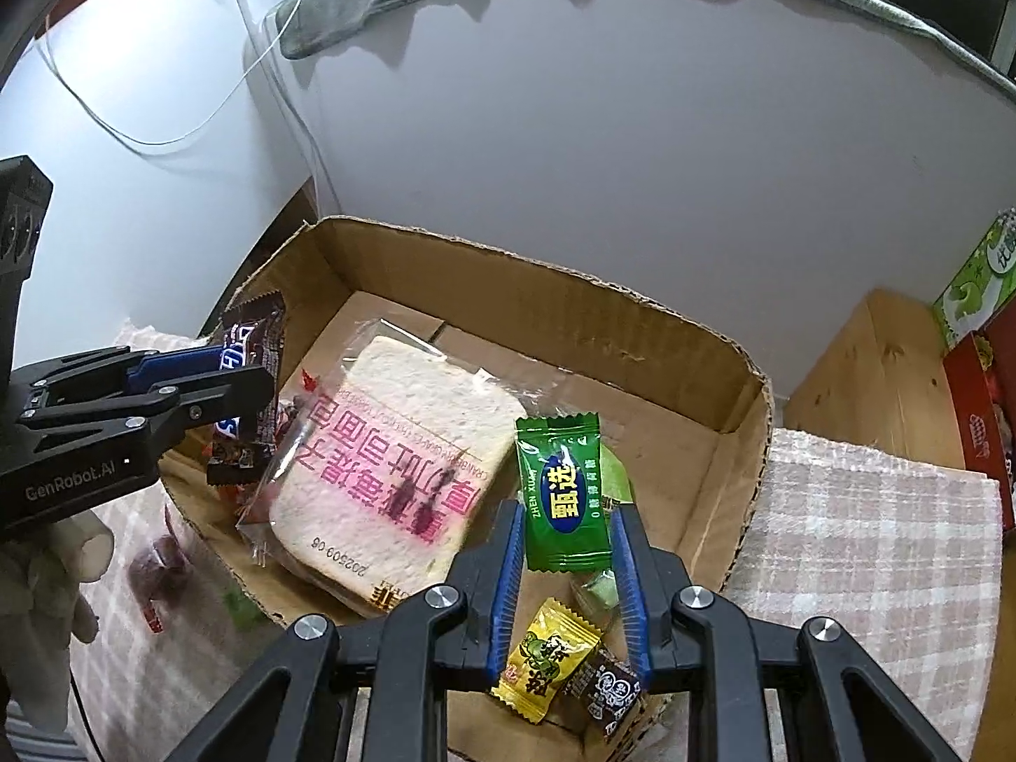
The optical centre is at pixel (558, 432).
Input: Give the 3D coordinates of the plastic-wrapped sliced bread relative to the camera origin, in centimetres, with the axis convention x forward, y right, z up.
Output: (15.3, -6.8, -3.1)
Input: where is the small green snack packet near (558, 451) relative to the camera? answer as x, y, z in centimetres, using x forward, y right, z up.
Output: (12.4, -0.1, -1.3)
